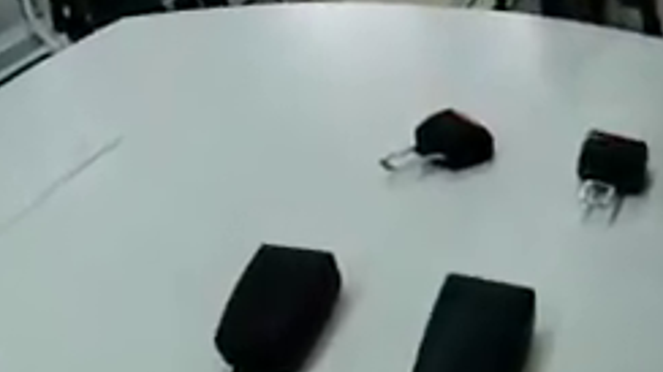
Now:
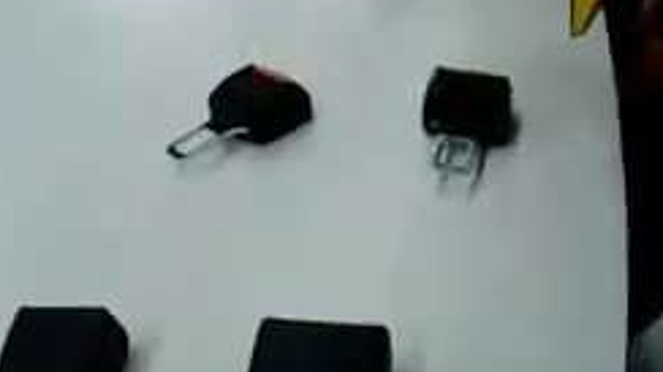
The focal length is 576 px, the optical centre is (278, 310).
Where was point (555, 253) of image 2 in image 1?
out of view
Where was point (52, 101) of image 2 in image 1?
[280, 114]
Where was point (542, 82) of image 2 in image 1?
out of view
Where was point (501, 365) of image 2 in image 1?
[612, 339]
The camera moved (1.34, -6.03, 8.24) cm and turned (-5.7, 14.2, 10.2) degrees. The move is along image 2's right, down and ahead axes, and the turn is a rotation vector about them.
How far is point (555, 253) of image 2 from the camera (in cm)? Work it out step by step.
In image 1: out of view, so can't triangulate
Depth by eye ≈ 24.6 cm
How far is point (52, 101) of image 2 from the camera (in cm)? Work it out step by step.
In image 1: (280, 114)
Lens distortion: too large to triangulate
Depth by eye ≈ 40.0 cm
